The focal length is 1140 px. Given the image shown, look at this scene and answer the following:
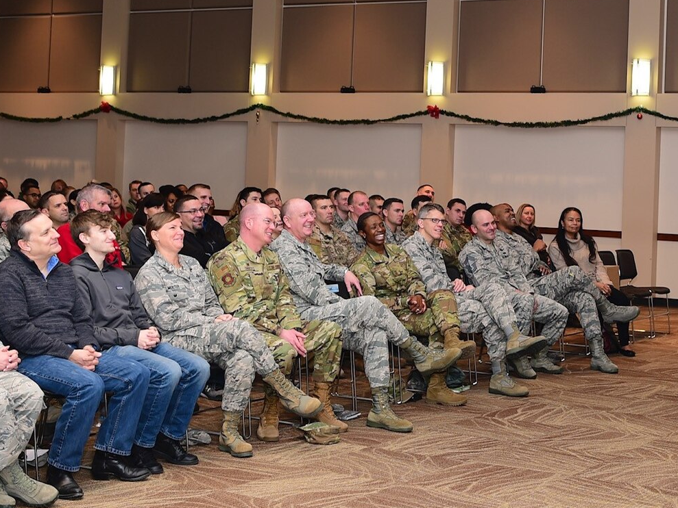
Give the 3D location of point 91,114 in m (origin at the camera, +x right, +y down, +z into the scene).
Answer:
(-3.75, -2.12, 17.69)

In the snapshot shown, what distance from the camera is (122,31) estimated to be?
689 inches

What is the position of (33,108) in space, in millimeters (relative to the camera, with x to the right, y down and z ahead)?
(-4787, -2286, 18316)

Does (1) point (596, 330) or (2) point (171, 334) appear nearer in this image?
(2) point (171, 334)

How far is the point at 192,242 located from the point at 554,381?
2838mm

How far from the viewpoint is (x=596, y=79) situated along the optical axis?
14293mm

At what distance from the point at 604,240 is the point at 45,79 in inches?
363

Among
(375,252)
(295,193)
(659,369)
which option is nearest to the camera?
(375,252)

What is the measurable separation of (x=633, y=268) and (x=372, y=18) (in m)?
5.98

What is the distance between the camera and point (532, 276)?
9.18 metres

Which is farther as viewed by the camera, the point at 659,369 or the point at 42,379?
the point at 659,369

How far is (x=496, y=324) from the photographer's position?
8043 mm

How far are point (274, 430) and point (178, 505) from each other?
1365 mm

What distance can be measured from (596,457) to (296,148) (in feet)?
35.9

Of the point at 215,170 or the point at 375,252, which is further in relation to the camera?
the point at 215,170

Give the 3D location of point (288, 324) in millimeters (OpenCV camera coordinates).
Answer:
(-279, 395, 6358)

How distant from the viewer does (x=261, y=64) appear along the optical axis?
641 inches

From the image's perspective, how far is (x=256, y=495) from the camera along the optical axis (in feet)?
16.8

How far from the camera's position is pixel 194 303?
239 inches

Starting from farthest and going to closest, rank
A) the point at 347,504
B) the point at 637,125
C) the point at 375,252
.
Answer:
the point at 637,125
the point at 375,252
the point at 347,504

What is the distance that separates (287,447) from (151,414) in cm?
93

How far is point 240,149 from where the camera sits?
55.0 ft

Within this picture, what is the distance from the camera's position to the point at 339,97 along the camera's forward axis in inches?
623
